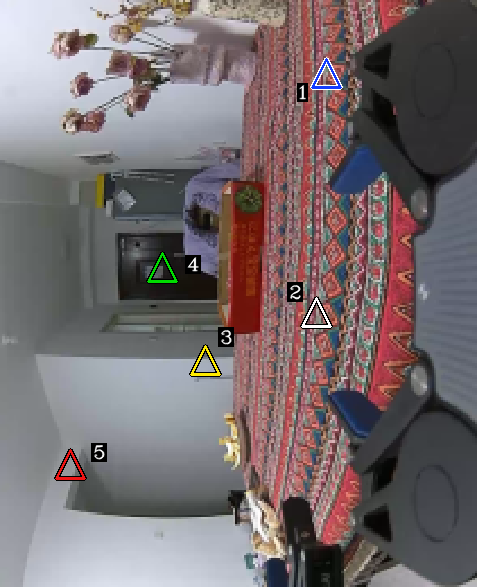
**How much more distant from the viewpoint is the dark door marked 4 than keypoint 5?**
2.14 m

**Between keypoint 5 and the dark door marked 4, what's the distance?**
3.43 m

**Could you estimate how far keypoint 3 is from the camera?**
3.16 m

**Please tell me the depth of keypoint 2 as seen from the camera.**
0.36 m

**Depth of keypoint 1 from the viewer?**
0.29 m

